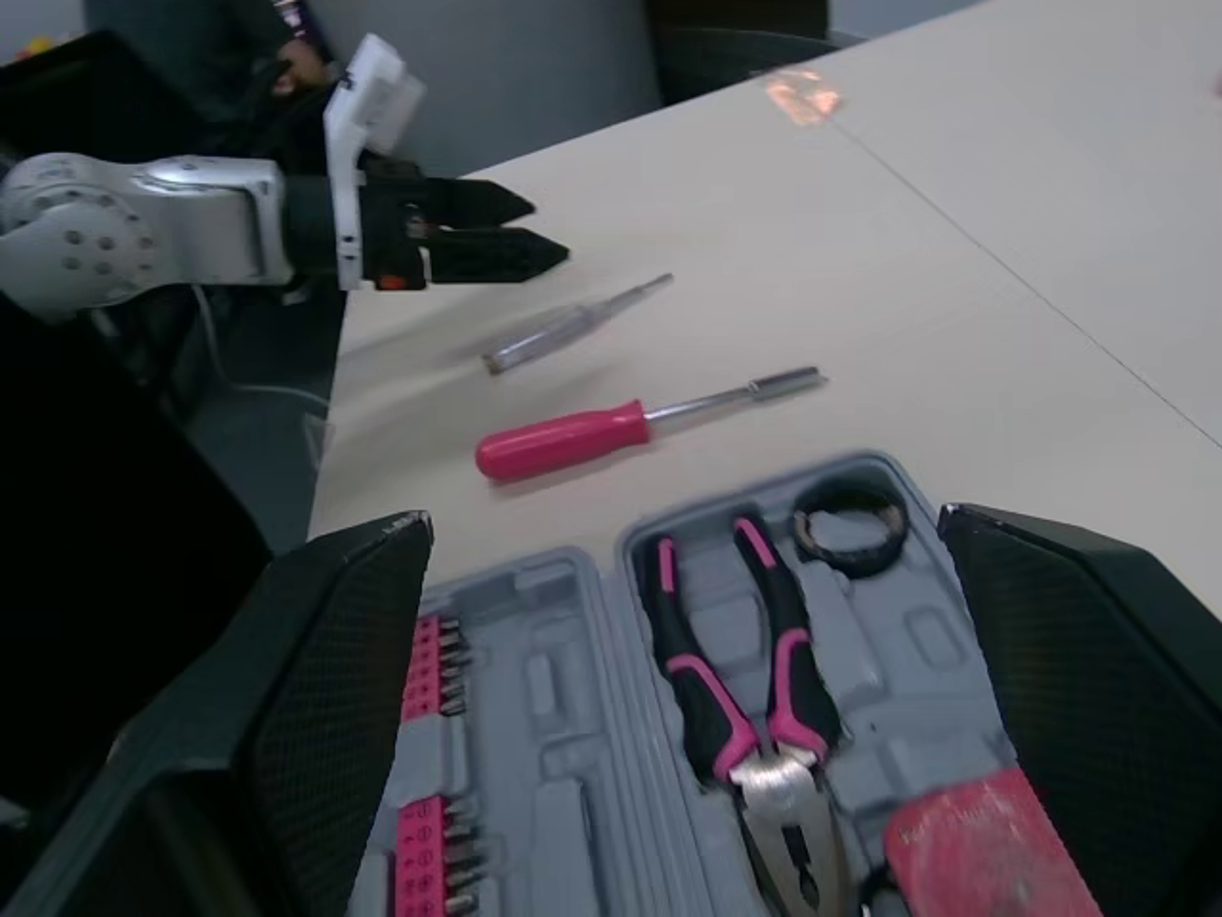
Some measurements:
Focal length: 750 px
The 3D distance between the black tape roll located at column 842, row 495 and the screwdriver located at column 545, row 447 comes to 14 centimeters.
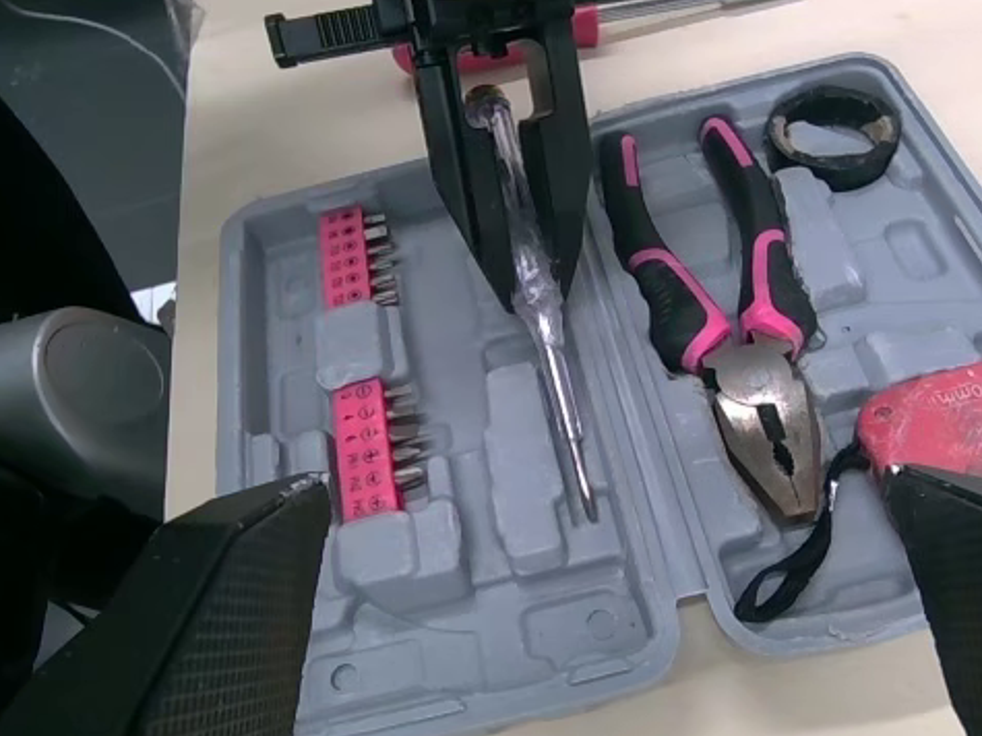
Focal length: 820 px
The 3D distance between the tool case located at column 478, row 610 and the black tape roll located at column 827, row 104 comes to 21 centimeters.
